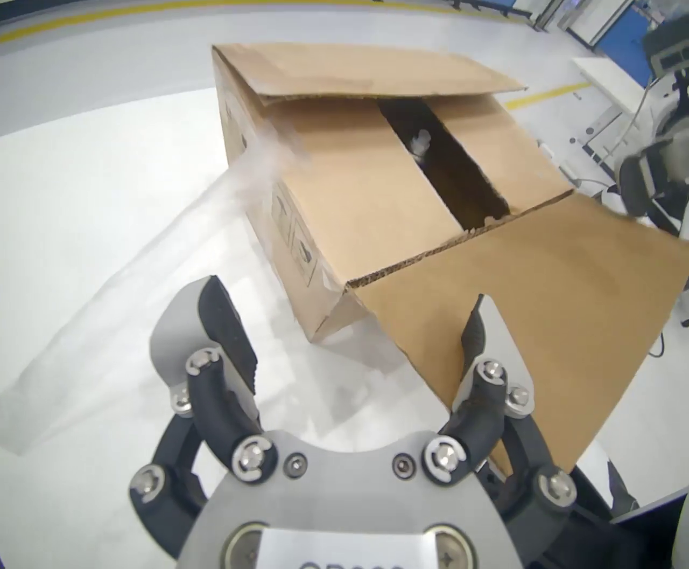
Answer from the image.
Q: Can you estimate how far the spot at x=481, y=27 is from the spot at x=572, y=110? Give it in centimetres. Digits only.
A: 143.3
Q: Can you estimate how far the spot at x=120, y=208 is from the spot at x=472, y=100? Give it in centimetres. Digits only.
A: 42.9
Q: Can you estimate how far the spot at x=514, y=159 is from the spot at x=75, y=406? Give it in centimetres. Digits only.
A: 48.0
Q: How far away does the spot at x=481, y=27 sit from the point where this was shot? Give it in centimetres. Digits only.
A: 275.6
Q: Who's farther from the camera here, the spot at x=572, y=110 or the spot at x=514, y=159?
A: spot at x=572, y=110
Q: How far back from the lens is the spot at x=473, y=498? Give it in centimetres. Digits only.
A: 5.8
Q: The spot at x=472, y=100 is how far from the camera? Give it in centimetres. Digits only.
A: 28.7
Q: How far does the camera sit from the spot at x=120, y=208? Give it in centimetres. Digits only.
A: 28.7
